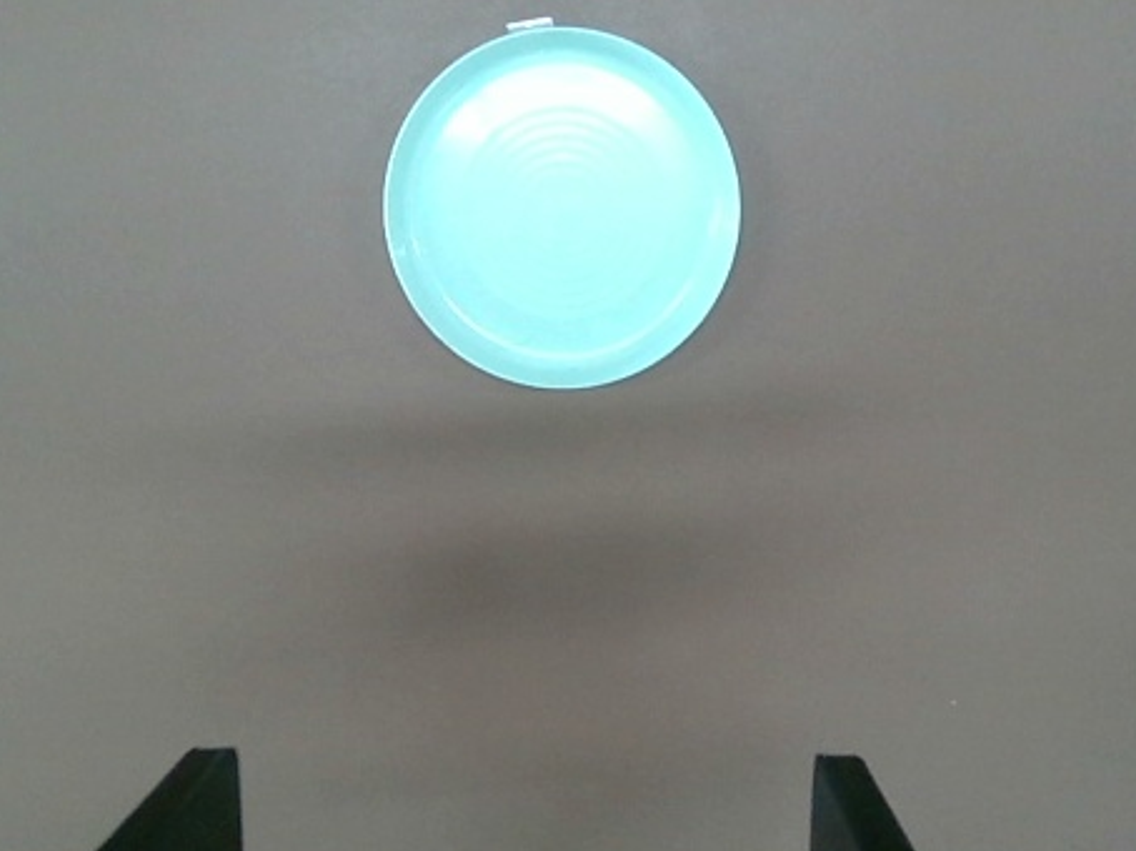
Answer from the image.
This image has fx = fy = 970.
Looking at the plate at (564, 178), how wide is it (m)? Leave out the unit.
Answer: 0.185
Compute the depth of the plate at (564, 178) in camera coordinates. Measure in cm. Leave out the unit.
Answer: 51.4
